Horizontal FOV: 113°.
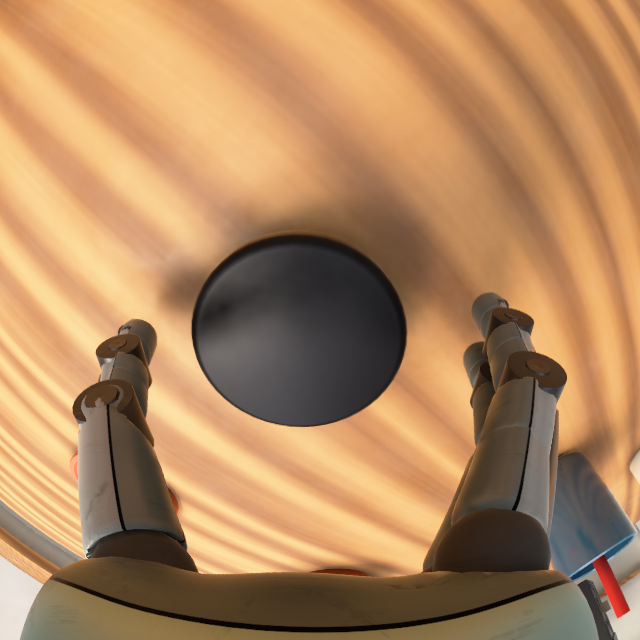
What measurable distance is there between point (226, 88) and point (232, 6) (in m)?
0.042

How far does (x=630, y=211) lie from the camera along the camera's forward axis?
123 mm

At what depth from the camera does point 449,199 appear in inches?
5.00

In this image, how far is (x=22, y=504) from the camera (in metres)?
0.278

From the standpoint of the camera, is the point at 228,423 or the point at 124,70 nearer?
the point at 124,70

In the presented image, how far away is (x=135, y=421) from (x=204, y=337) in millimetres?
46

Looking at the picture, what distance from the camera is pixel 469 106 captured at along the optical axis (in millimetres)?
108

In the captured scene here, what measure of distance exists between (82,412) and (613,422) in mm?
364

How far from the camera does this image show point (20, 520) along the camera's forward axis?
22.65 inches

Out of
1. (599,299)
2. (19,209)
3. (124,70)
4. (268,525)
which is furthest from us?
(268,525)

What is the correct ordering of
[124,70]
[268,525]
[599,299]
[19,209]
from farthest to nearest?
1. [268,525]
2. [599,299]
3. [19,209]
4. [124,70]

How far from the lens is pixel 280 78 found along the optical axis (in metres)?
0.105

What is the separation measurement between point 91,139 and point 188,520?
295mm

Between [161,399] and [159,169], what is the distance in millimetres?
127

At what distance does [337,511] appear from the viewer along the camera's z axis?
224mm

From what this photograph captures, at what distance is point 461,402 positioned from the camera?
0.176 meters

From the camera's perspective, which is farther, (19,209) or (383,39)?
(19,209)

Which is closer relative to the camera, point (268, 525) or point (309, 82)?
point (309, 82)

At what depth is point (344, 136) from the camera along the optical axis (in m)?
0.116

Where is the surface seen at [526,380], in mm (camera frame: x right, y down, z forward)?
(48, 14, 64)

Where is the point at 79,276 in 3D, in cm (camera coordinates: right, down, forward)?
(-12.8, -2.3, 13.9)

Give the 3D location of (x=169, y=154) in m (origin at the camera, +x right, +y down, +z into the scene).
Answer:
(-0.065, -0.071, 0.117)

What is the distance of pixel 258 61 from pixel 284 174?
5.2 cm
